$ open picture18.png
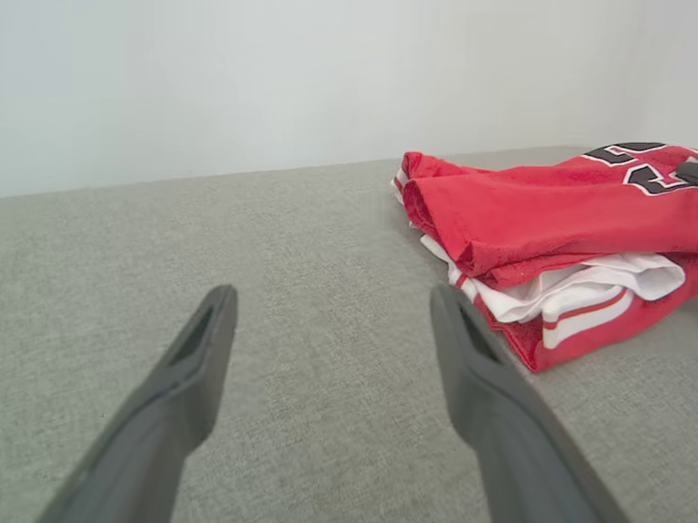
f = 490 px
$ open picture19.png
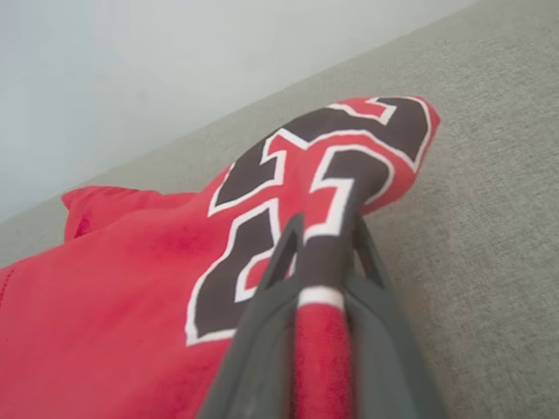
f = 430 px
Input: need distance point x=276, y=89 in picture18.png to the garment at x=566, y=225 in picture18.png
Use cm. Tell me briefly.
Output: That's roughly 38.7cm.
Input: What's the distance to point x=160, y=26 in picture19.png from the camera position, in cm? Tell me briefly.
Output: It's 44.3cm away.
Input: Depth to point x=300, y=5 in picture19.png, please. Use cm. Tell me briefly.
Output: About 42.2cm.
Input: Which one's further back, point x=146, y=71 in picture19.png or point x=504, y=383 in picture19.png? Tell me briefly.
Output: Point x=146, y=71 in picture19.png is the farther one.
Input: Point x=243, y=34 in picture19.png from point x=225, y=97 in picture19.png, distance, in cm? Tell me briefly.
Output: They're about 8.3cm apart.
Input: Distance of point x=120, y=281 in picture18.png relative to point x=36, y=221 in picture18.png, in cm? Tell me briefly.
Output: I'd say 9.7cm.
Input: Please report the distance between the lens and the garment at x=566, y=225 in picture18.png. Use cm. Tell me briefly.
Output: Depth: 27.1cm.
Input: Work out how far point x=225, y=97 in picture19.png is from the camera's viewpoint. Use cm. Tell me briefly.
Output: Around 50.7cm.
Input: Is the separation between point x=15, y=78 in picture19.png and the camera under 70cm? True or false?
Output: True.
